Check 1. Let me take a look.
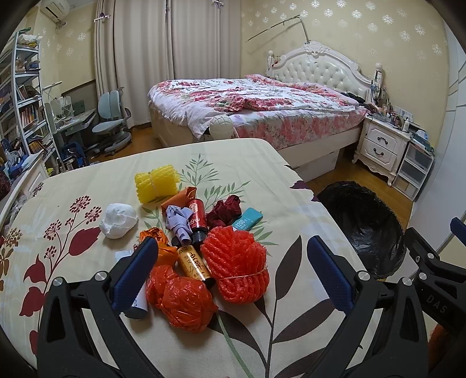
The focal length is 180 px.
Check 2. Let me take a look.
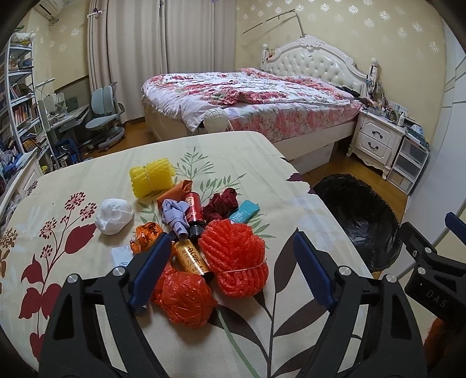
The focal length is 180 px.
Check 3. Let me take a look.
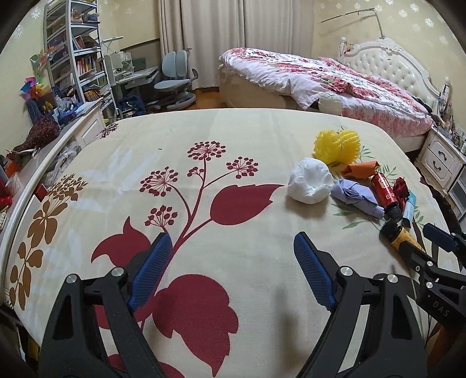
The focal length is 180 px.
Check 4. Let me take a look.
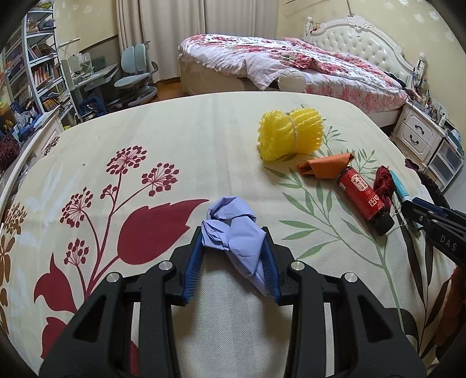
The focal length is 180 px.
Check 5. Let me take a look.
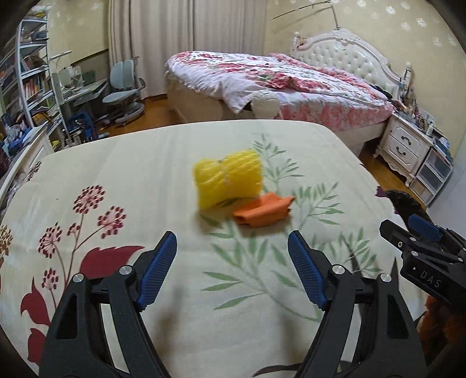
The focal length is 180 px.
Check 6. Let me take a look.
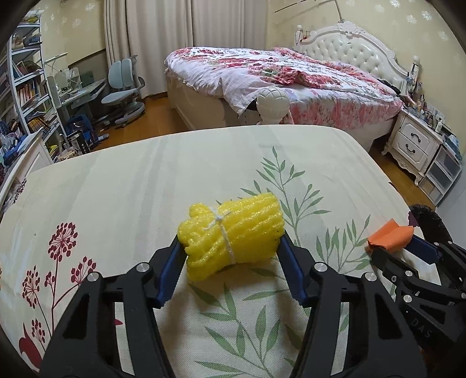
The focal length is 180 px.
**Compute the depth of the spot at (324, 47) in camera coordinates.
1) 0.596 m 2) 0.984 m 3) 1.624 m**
3) 1.624 m

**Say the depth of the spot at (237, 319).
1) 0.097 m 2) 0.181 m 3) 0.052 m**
1) 0.097 m

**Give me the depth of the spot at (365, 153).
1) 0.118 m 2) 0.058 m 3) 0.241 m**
3) 0.241 m

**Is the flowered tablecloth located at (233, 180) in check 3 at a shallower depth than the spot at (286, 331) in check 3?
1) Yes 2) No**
2) No

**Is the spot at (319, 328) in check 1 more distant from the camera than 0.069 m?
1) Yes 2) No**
1) Yes

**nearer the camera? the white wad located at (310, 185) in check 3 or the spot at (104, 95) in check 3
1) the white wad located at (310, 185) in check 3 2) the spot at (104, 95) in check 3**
1) the white wad located at (310, 185) in check 3

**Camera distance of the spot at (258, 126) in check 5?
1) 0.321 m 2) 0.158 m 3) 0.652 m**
1) 0.321 m

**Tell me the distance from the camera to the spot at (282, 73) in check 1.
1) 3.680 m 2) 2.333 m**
2) 2.333 m

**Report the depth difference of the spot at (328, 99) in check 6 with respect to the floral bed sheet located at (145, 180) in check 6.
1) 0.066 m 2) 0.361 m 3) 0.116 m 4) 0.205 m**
2) 0.361 m

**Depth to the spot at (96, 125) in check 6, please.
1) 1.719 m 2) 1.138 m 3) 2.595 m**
1) 1.719 m

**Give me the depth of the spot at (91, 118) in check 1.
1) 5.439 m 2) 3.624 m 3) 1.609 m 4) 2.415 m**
3) 1.609 m

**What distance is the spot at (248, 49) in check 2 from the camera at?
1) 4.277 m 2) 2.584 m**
2) 2.584 m

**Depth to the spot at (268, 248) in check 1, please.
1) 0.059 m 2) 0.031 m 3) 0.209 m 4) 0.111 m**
3) 0.209 m

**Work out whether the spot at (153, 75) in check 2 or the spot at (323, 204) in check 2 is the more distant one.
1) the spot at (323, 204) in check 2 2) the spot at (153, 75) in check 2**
2) the spot at (153, 75) in check 2

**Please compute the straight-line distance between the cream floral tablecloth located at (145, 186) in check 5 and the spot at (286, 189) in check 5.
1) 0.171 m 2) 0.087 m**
1) 0.171 m

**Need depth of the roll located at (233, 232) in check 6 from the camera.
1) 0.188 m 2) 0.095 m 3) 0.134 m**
2) 0.095 m

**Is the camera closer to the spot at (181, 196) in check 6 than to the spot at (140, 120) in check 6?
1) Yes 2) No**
1) Yes

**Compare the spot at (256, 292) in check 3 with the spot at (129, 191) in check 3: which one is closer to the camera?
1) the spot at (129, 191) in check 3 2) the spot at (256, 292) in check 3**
2) the spot at (256, 292) in check 3

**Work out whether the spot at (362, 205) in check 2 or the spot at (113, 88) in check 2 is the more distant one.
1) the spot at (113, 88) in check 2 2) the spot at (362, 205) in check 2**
1) the spot at (113, 88) in check 2

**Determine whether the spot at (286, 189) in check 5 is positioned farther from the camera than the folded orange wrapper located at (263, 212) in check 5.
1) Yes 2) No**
1) Yes

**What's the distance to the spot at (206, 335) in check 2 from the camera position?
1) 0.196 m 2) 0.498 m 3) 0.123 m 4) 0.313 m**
3) 0.123 m

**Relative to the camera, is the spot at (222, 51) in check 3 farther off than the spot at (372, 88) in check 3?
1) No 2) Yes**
2) Yes

